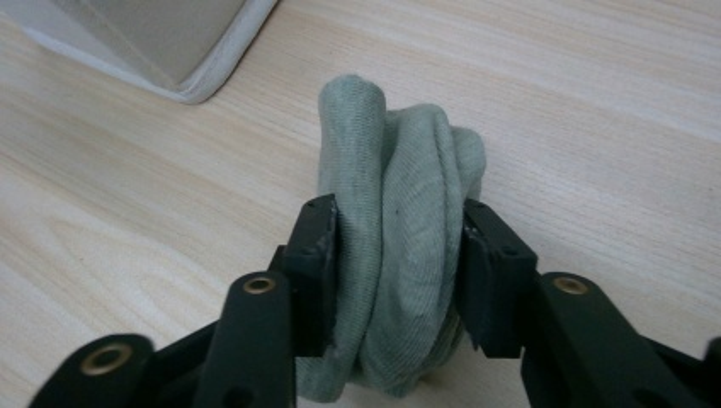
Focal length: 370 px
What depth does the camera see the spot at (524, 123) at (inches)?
5.1
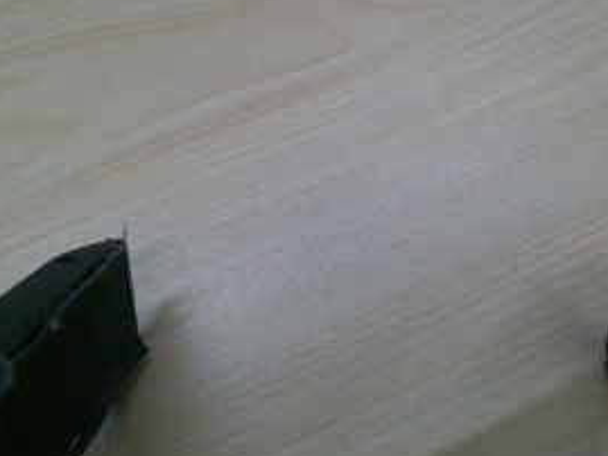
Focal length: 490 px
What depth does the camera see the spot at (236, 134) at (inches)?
5.0
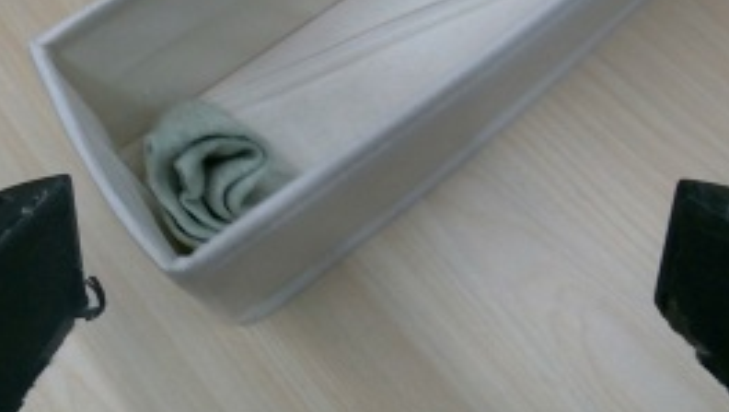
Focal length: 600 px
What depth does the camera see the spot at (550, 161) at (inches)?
12.0
